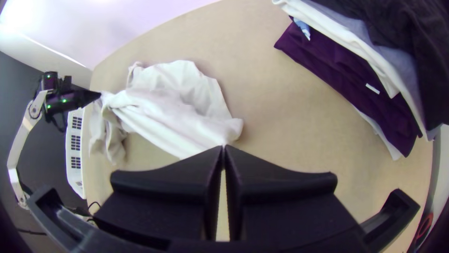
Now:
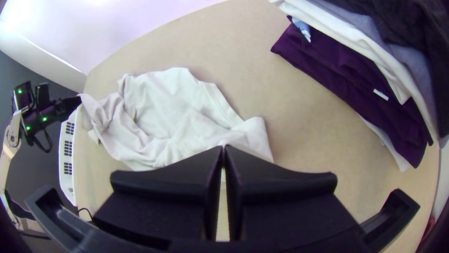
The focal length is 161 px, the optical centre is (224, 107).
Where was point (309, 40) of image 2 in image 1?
[309, 39]
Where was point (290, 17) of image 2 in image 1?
[291, 17]
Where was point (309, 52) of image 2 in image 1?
[309, 49]
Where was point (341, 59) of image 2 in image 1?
[336, 57]
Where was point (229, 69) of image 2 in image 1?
[236, 62]
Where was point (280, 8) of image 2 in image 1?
[283, 9]
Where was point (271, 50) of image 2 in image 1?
[274, 46]
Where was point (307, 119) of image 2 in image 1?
[306, 109]
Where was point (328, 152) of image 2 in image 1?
[324, 138]
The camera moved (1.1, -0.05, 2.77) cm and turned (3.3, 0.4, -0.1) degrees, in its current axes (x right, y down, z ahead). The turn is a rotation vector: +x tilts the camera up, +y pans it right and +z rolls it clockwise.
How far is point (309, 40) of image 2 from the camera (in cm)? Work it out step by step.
Match in image 1: (309, 39)
Lens distortion: too large to triangulate
Depth by eye ≈ 19.4 cm
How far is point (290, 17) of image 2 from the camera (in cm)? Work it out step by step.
Match in image 1: (291, 17)
Lens distortion: too large to triangulate
Depth by eye ≈ 21.3 cm
